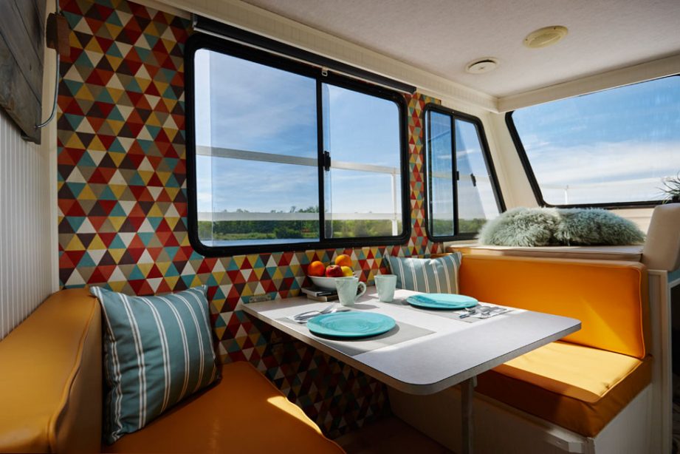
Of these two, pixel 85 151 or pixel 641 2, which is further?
pixel 641 2

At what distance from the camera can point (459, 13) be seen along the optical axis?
6.49 ft

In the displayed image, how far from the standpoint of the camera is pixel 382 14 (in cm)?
199

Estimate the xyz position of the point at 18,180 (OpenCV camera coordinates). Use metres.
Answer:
(-0.95, -0.14, 1.08)

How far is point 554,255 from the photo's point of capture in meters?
2.36

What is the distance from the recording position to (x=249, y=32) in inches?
77.4

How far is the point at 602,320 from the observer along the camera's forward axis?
6.37 feet

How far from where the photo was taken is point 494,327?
4.47ft

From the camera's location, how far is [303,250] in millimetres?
2229

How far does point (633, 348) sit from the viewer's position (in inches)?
71.9

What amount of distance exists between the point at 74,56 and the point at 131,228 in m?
0.76

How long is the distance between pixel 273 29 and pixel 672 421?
3.29 metres

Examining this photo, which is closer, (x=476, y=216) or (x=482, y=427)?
(x=482, y=427)

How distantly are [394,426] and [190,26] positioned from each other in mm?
2585

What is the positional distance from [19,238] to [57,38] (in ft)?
2.34

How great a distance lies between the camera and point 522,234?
2.78m

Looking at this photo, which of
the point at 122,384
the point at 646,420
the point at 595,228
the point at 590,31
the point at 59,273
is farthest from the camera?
the point at 595,228

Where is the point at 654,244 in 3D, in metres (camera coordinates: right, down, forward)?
(1.65, 0.09, 1.93)

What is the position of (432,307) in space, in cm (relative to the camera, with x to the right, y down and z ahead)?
(41, 36, 164)

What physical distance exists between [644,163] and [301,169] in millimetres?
2918

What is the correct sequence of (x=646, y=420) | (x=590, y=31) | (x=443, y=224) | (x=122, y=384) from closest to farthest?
(x=122, y=384) → (x=646, y=420) → (x=590, y=31) → (x=443, y=224)

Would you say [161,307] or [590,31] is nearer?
[161,307]

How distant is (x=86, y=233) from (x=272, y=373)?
3.83ft
